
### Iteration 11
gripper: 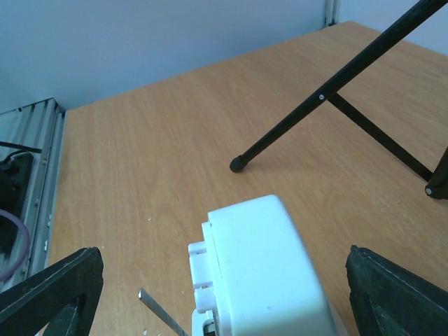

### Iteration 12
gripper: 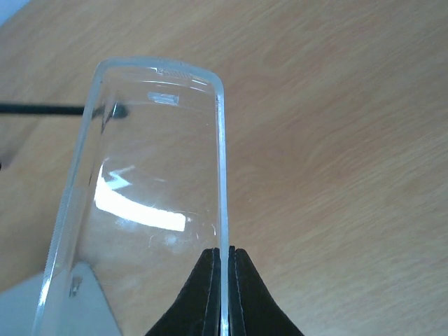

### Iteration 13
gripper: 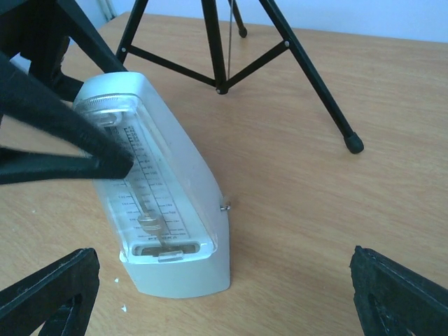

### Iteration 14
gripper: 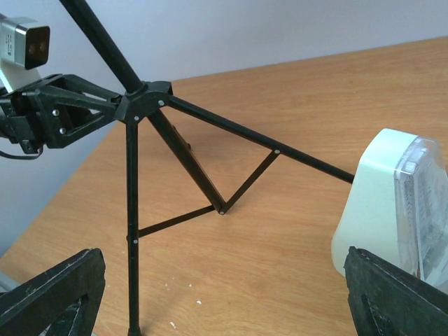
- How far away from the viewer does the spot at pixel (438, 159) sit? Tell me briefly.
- Roughly 19.0 cm.
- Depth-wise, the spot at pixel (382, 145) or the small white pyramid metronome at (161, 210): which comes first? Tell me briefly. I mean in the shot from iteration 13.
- Should be the small white pyramid metronome at (161, 210).
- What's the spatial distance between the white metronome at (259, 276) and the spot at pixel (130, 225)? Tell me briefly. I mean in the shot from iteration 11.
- It comes to 29.7 cm.
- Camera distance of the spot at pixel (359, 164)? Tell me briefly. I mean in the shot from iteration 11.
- Close to 34.6 cm.
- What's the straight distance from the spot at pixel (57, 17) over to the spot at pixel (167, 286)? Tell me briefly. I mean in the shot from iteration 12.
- It comes to 45.3 cm.
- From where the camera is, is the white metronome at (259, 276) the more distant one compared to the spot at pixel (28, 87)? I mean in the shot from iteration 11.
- No.
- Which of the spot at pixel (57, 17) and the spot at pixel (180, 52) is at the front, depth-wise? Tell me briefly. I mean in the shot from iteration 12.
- The spot at pixel (180, 52) is closer.
